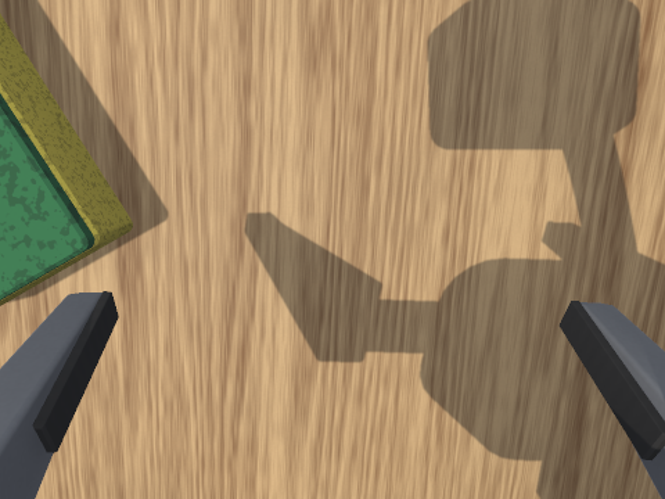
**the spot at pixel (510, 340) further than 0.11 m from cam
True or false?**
true

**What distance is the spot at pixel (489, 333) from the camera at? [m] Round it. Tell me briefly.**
0.17 m or so.

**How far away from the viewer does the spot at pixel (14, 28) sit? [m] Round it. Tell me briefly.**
0.14 m from the camera.

